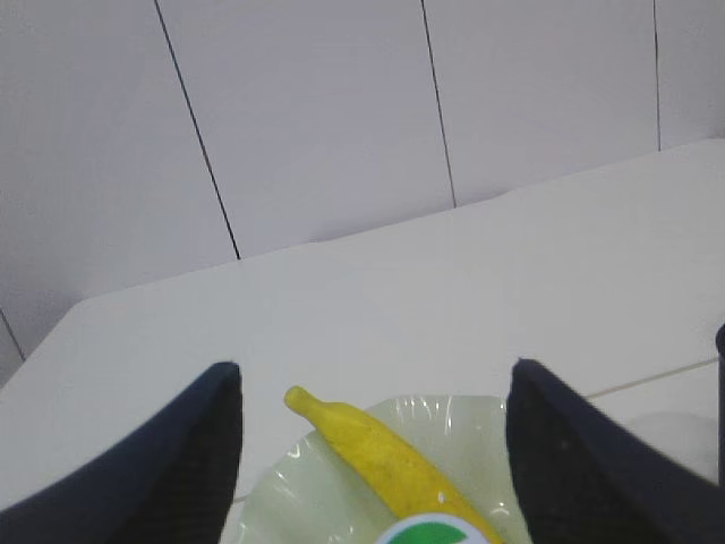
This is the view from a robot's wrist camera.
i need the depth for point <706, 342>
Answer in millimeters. 474
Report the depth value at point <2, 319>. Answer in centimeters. 93.9
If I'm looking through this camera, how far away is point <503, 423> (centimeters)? 36.9
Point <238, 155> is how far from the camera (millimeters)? 907
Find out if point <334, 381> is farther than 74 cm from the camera no
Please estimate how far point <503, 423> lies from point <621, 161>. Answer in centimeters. 78.6
